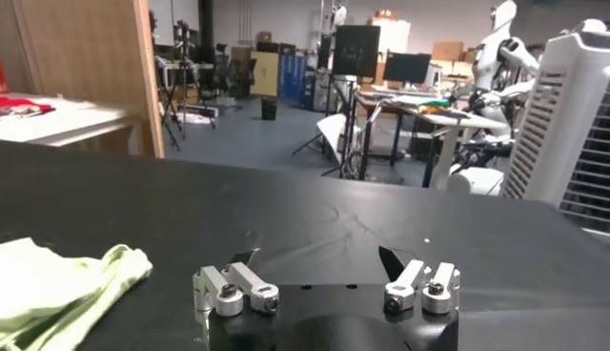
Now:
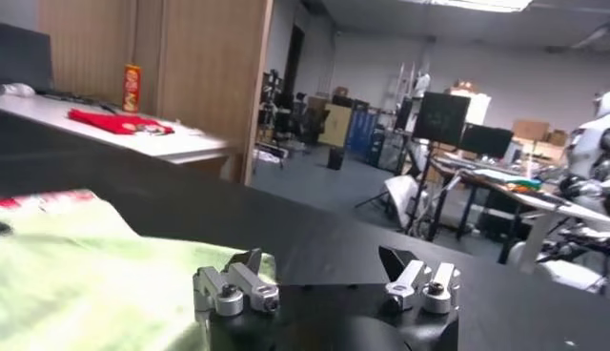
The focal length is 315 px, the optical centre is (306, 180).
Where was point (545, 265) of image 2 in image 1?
[460, 174]
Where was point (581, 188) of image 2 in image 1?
[485, 100]
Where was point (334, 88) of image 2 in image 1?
[256, 34]
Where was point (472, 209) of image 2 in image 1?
[401, 136]
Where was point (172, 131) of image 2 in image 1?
[52, 108]
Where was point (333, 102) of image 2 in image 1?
[257, 49]
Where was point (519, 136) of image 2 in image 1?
[438, 59]
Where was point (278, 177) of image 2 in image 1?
[212, 139]
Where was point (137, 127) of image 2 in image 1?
[2, 110]
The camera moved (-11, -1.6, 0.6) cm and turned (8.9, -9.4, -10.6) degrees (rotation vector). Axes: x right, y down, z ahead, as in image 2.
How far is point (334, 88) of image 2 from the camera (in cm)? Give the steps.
Match in image 1: (256, 34)
Lens distortion: small
Without the rotation = (256, 34) rotated by (-8.9, 9.4, 10.6) degrees = (331, 89)
Disparity in x = 331 - 334 = -3 px, too small to triangulate
Estimated depth ≈ 798.7 cm
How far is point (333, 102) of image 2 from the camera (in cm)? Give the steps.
Match in image 1: (257, 49)
Lens distortion: small
Without the rotation = (257, 49) rotated by (-8.9, 9.4, 10.6) degrees = (329, 102)
Disparity in x = 329 - 333 = -4 px, too small to triangulate
Estimated depth ≈ 810.9 cm
